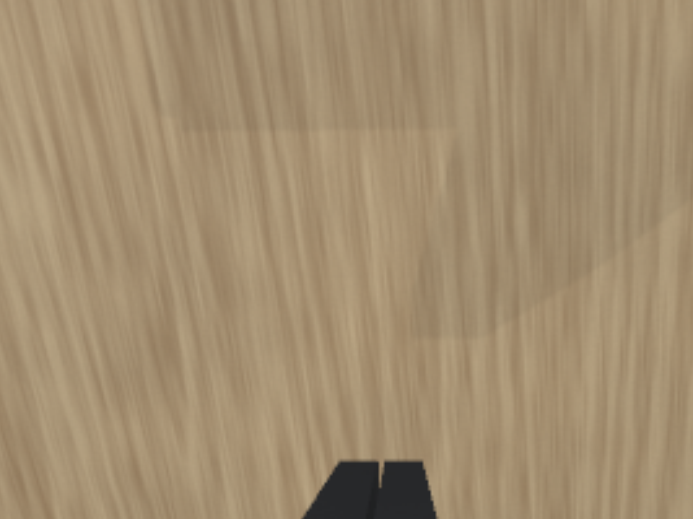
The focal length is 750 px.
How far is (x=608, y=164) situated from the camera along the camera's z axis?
12.0 centimetres

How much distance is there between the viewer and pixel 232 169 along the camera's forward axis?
0.421ft

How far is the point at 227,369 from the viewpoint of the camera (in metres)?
0.14

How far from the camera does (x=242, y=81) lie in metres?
0.12

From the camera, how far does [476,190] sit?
0.12m

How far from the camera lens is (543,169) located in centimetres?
12.2
